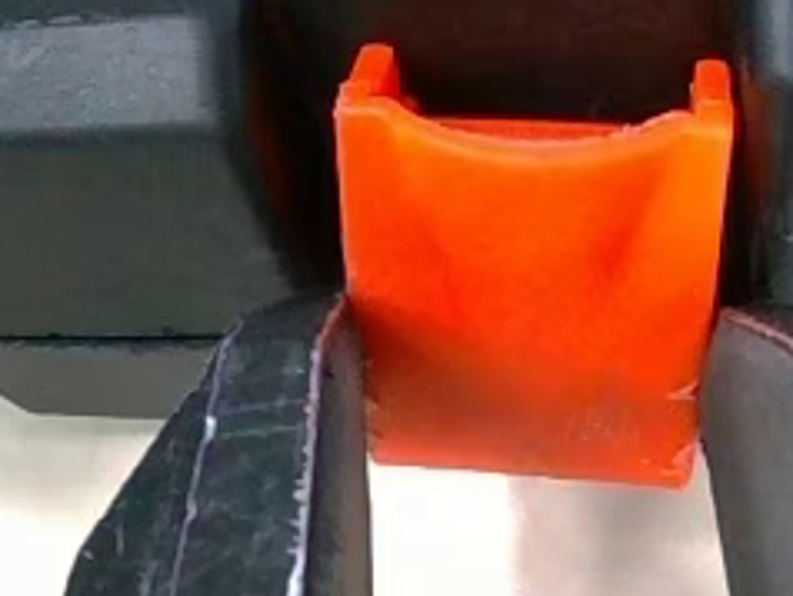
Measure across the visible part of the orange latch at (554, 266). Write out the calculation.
True span ≈ 2.8 cm
Edges: (347, 256), (716, 274)
Span in pixels = sqrt((716 - 347)^2 + (274 - 256)^2) = 369 px
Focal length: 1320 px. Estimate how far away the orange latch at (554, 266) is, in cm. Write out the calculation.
Depth = focal length * true span / span in pixels = 1320 * 2.8 / 369 = 10.0 cm
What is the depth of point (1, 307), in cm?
11.6
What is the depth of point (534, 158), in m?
0.093
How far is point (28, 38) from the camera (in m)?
0.095
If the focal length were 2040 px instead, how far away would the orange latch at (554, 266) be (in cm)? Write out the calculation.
Depth = focal length * true span / span in pixels = 2040 * 2.8 / 369 = 15.5 cm
